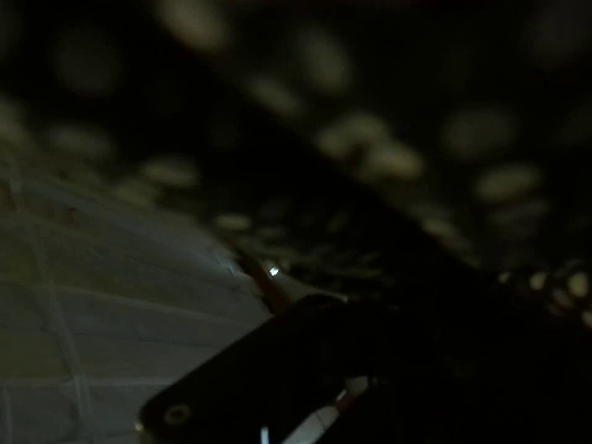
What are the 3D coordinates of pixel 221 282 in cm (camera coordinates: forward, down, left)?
(117.3, 15.6, 19.1)

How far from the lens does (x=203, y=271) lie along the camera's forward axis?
1.143m

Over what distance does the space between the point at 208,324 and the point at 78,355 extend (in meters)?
0.353

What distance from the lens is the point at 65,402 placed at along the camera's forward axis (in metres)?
0.559

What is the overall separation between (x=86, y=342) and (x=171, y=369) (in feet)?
0.504

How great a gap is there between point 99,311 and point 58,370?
151 millimetres

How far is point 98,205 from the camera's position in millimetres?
973

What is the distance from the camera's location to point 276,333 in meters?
0.107

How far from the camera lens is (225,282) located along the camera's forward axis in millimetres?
1195

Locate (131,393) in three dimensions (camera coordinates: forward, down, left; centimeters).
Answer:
(65.1, 24.2, 23.1)

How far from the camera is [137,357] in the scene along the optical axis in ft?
2.347

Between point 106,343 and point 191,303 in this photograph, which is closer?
point 106,343

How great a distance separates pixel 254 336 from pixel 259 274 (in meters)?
1.328

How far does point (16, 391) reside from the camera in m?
0.522

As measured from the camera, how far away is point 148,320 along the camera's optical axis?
2.653ft

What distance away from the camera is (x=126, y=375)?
26.37 inches

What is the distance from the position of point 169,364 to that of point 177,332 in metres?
0.094

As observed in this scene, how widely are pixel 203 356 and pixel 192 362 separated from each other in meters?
0.044

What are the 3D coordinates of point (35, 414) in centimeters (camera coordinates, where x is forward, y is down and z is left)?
(51.8, 21.4, 28.9)
